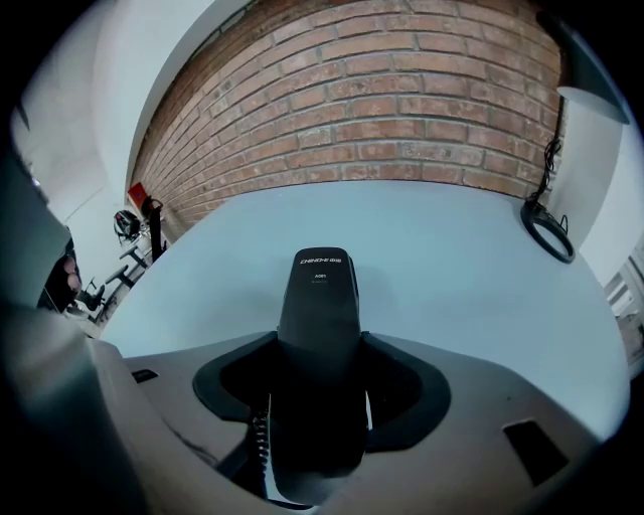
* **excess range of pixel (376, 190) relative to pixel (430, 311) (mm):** 223
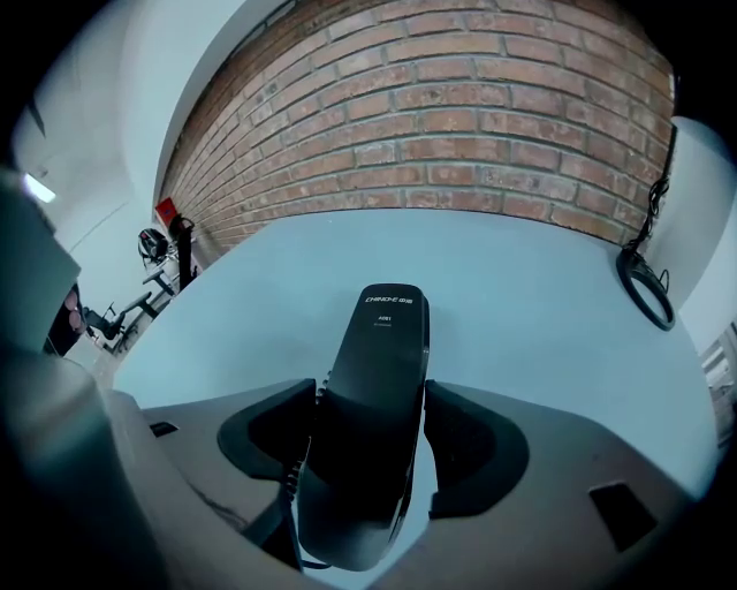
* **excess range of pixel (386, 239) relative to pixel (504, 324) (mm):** 169
